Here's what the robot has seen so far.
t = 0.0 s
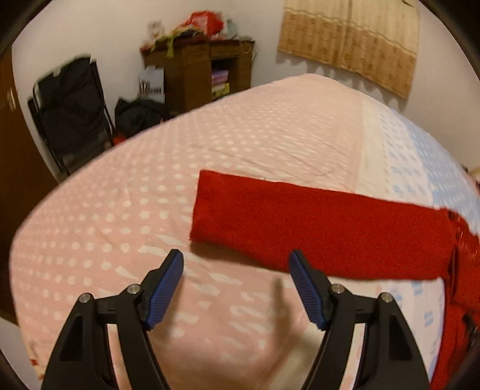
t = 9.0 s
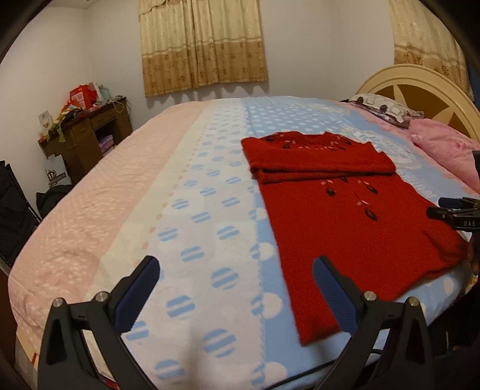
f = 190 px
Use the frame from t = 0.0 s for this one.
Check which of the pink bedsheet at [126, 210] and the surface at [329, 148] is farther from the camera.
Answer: That's the surface at [329, 148].
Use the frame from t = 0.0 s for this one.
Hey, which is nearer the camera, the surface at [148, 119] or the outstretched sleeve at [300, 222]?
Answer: The nearer one is the outstretched sleeve at [300, 222].
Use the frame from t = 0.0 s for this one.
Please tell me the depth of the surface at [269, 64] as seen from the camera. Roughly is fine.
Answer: Roughly 1704 mm.
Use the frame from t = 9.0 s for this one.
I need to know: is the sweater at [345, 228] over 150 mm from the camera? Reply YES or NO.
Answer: YES
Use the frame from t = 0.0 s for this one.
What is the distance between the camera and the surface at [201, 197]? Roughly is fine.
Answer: That's 160 mm.
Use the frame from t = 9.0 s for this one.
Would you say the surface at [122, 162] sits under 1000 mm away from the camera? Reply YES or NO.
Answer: YES
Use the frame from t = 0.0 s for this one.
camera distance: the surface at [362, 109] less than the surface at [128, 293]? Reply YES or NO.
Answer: NO
